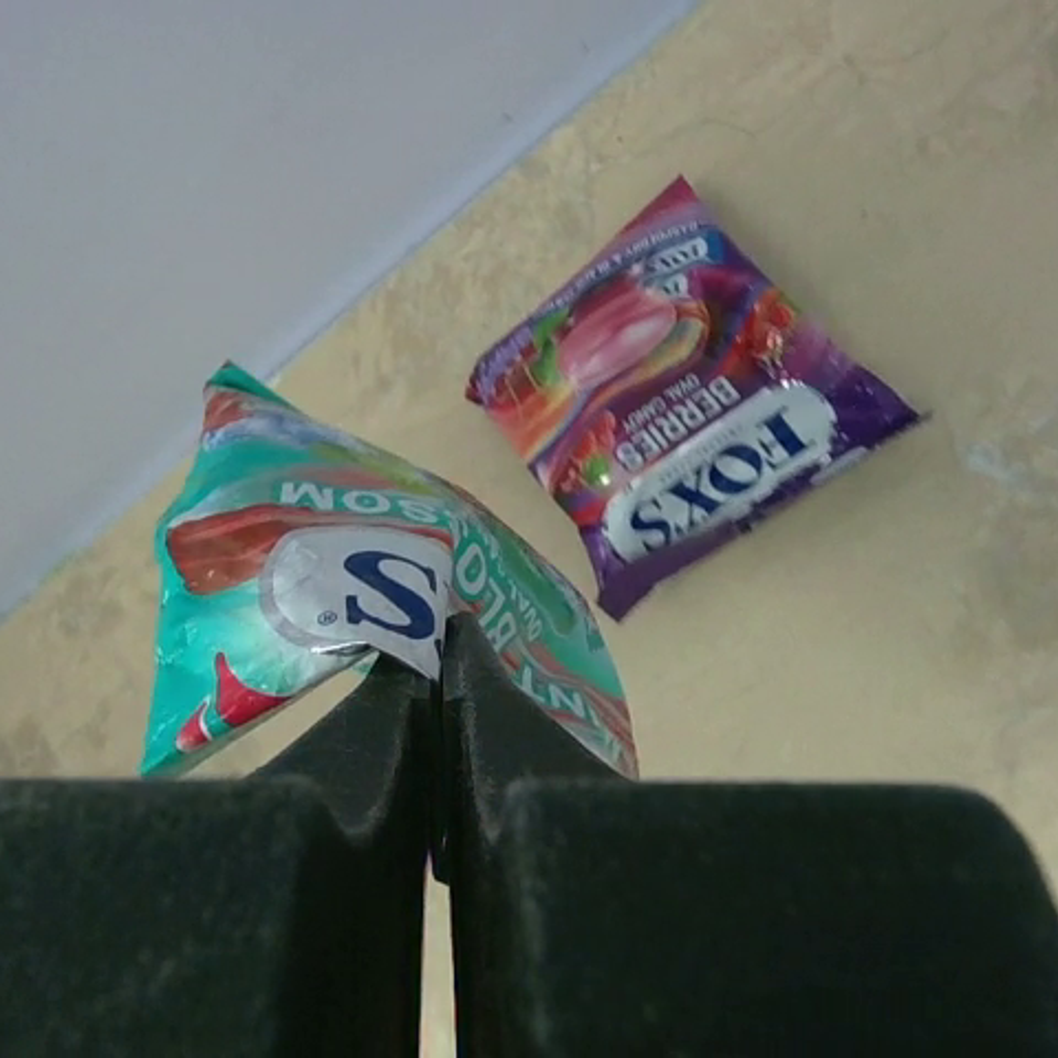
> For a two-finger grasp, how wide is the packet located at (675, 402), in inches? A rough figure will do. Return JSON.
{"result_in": 5}
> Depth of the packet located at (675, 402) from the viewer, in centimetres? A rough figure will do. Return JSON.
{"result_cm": 34}
